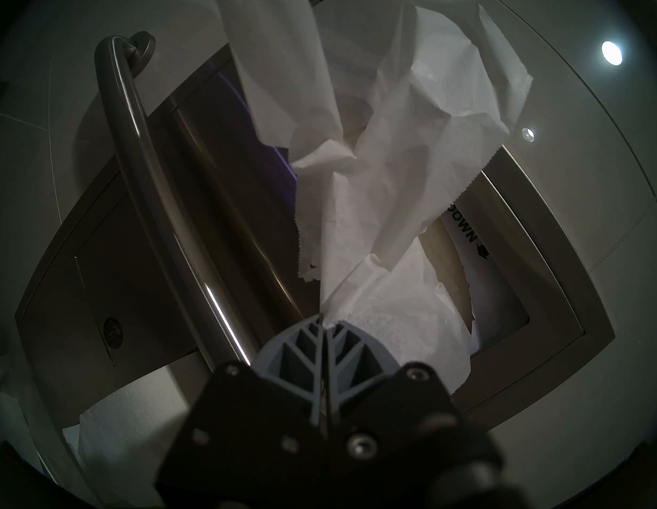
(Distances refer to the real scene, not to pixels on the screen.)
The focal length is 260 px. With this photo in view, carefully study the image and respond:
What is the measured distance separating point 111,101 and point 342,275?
0.891 ft

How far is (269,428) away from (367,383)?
27 millimetres

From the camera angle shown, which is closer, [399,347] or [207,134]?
[399,347]

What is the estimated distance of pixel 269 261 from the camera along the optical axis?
0.227m

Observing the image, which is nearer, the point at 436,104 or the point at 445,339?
the point at 436,104

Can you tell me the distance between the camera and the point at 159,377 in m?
0.206

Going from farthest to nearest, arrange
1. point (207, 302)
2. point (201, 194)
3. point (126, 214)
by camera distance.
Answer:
point (126, 214), point (201, 194), point (207, 302)

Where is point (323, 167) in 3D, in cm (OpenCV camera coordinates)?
(-0.3, -4.5, 13.1)

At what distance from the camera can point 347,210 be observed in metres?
0.130

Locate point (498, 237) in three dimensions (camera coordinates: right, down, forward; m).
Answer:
(0.126, -0.013, 0.183)

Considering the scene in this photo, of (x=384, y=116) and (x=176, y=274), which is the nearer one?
(x=384, y=116)

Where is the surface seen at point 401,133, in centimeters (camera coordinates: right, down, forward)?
(3.6, -5.9, 12.2)

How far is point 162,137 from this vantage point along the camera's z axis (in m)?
0.257

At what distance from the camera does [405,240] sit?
0.419ft

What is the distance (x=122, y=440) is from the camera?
194 mm

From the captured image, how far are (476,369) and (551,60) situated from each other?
0.277 m

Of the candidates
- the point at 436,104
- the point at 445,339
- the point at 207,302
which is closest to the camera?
the point at 436,104

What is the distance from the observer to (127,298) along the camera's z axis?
26.3cm

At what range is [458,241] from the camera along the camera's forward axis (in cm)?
20.2

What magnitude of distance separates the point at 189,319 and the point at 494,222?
228mm

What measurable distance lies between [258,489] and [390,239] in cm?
11.0

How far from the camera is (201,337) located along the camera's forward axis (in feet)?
0.544

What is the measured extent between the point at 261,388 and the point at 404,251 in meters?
0.094
